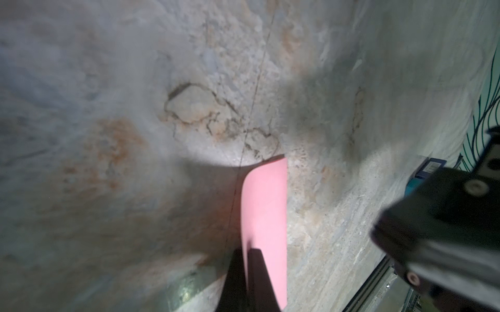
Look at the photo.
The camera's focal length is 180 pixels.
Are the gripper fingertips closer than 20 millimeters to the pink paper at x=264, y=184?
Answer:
no
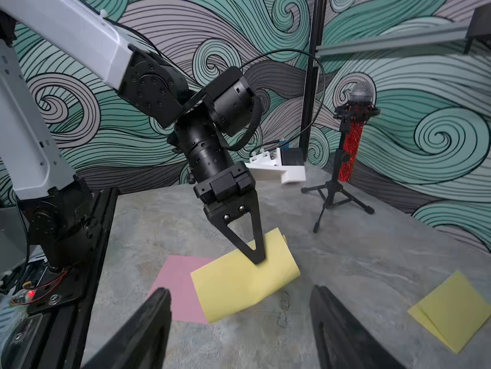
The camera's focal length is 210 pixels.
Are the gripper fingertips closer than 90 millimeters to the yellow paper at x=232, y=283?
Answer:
no
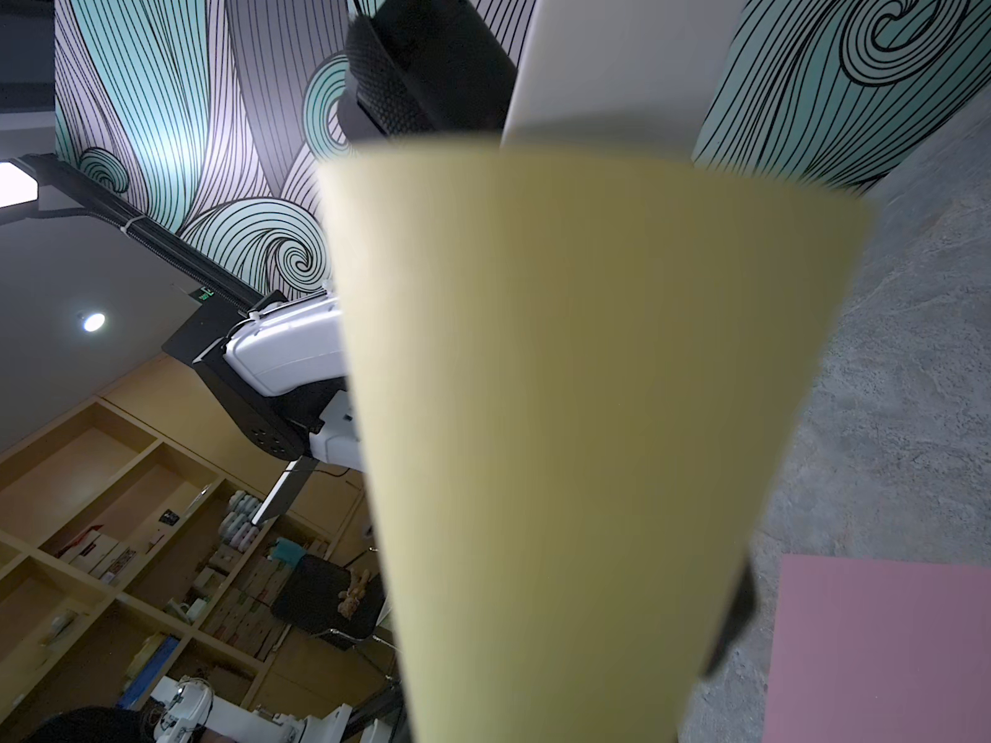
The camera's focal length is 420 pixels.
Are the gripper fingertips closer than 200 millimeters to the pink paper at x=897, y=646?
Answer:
no
